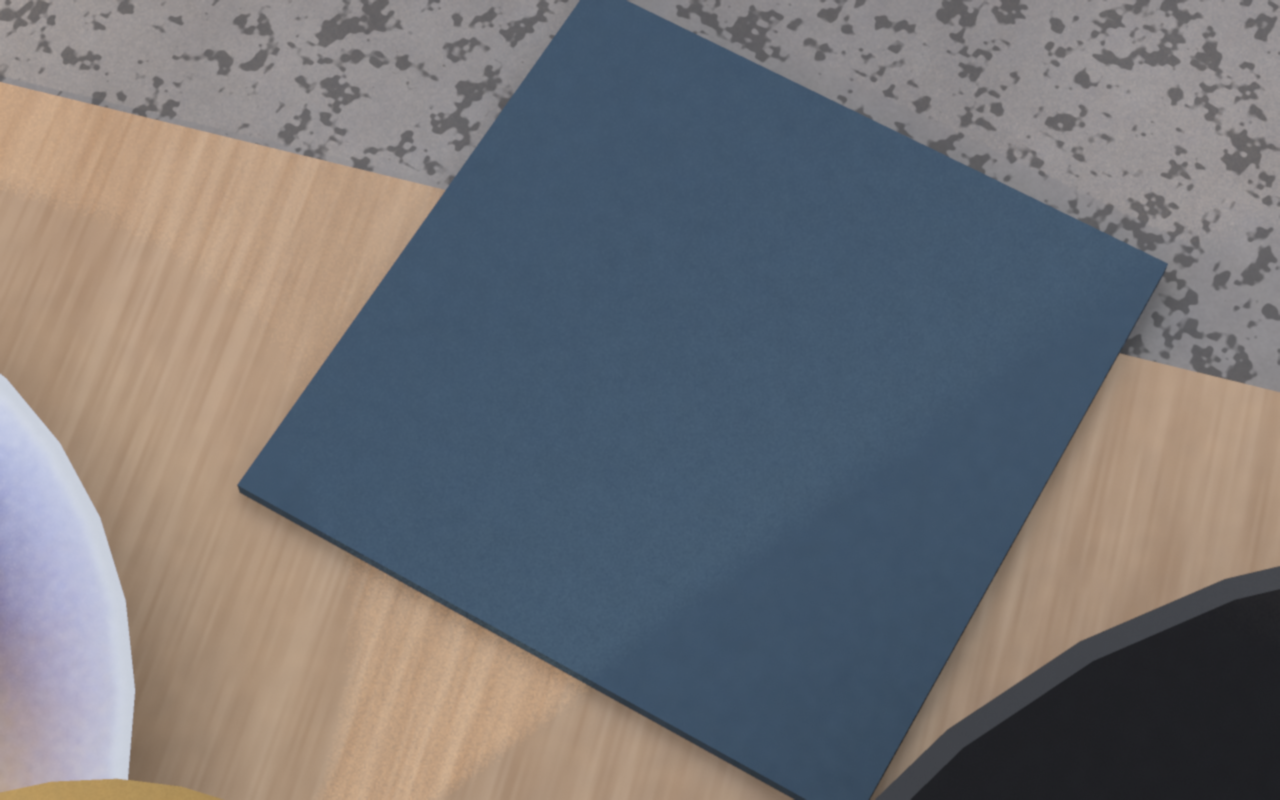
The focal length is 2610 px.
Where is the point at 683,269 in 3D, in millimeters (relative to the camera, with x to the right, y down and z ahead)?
(7, -20, 399)

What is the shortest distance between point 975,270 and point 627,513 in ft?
0.220

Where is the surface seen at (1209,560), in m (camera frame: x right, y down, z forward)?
(0.083, 0.023, 0.382)

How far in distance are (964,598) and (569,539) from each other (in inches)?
2.27

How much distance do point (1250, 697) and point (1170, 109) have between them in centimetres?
11.4

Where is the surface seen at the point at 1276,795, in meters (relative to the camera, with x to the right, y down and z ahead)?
(0.086, 0.053, 0.352)

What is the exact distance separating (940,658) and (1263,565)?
0.051 m

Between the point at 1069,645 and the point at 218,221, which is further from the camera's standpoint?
the point at 218,221

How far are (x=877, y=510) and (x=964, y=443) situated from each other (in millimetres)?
17

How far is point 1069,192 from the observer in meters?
0.410

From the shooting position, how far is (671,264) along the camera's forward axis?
1.312 feet

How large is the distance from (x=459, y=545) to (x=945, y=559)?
7.1 centimetres

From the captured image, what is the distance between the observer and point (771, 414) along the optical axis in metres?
0.389

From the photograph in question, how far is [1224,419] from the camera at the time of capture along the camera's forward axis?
39.2cm

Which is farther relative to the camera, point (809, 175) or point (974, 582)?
point (809, 175)

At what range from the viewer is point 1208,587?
1.089 feet

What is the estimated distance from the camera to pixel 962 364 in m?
0.393

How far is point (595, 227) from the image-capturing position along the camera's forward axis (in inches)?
15.85

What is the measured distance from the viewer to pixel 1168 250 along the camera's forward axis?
0.406m

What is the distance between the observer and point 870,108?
16.42 inches

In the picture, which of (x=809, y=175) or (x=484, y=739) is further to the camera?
(x=809, y=175)
